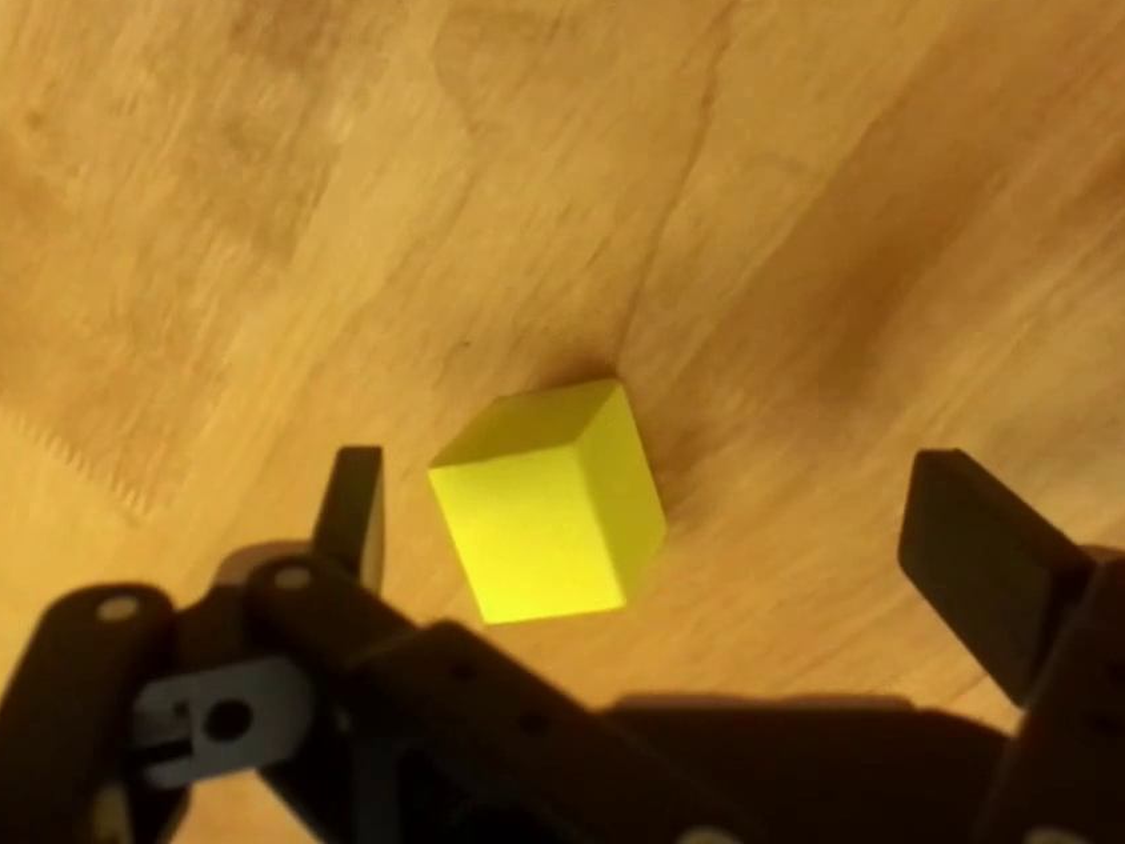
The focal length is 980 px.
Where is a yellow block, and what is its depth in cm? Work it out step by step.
Location: (549, 504)
Edge pixels: (515, 395), (582, 614)
Size in the image = √((582 - 515)² + (614 - 395)²) = 229 px
Physical size ≈ 4.3 cm
Depth = focal length × physical size / size in the image = 980 × 4.3 / 229 = 18.4 cm
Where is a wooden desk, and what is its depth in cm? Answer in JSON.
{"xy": [351, 151], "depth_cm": 18.7}
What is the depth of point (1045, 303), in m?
0.162
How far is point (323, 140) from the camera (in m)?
0.187
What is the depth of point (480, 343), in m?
0.194
